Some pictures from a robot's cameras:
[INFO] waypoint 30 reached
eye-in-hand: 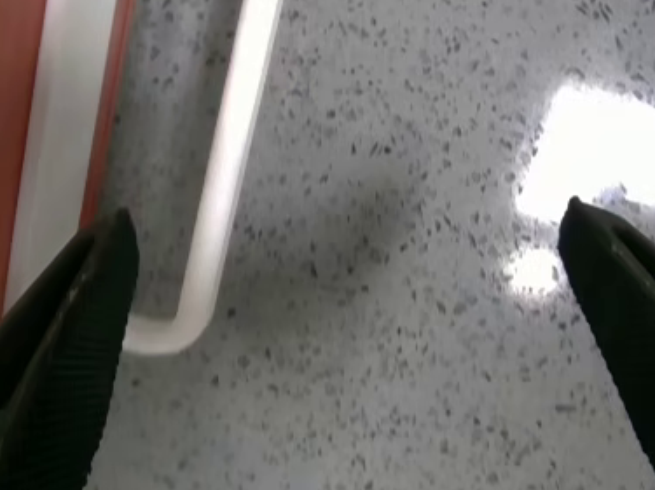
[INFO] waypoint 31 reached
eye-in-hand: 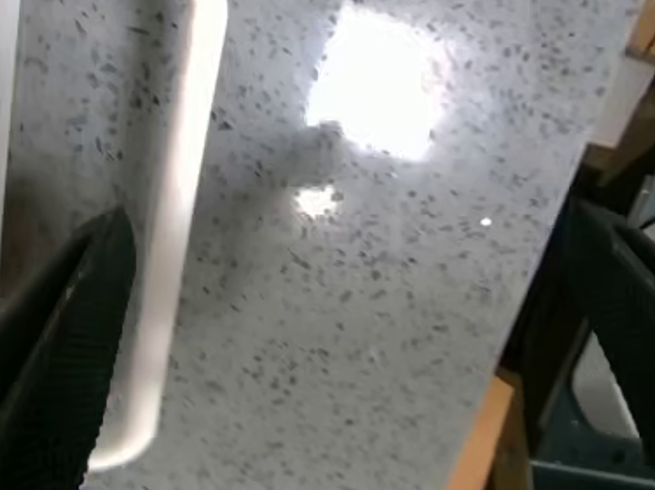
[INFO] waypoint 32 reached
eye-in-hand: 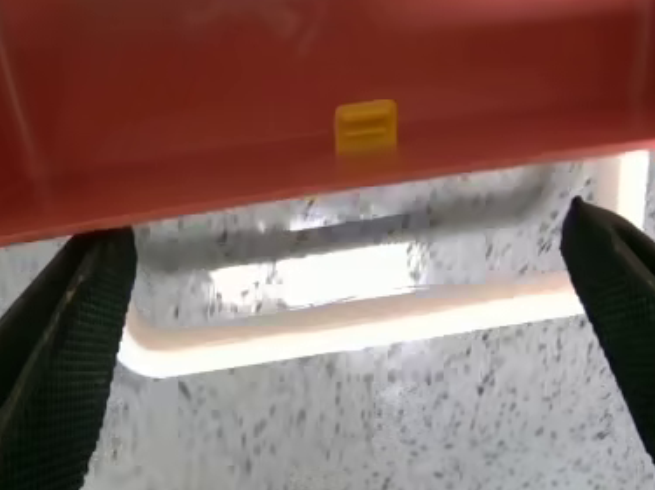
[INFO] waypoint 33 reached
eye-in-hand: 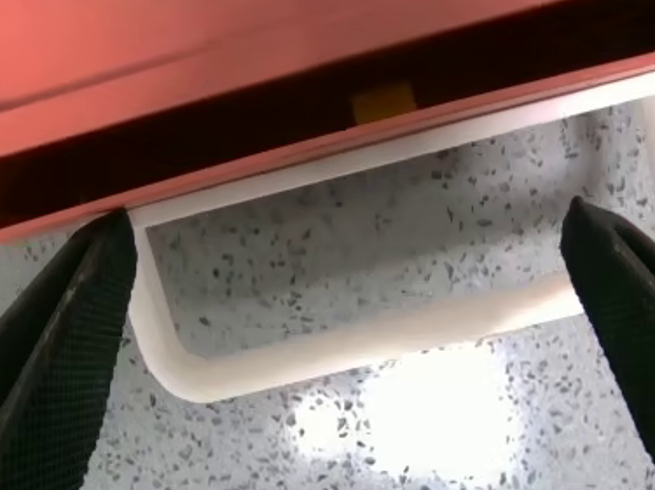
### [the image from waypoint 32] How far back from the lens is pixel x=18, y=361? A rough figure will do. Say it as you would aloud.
three inches

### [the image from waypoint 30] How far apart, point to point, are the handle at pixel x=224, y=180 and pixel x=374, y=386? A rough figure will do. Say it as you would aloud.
four inches

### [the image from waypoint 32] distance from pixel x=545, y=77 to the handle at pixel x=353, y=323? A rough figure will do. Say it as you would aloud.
four inches

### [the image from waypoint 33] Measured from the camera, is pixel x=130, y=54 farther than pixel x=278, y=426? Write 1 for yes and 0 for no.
0

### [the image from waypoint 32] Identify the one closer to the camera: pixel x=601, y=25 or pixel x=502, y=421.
pixel x=601, y=25

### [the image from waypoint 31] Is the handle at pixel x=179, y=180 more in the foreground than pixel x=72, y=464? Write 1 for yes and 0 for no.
0

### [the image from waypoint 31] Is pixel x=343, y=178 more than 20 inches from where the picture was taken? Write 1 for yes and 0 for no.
0

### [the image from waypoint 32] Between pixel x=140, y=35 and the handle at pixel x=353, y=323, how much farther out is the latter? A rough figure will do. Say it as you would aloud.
one inch

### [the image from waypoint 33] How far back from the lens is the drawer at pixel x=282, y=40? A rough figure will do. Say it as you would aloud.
four inches

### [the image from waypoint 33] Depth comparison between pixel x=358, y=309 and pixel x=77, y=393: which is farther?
pixel x=358, y=309

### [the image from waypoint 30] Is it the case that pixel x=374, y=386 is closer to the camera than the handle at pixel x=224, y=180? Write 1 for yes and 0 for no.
0

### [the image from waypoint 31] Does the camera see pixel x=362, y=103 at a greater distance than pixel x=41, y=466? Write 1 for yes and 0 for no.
1

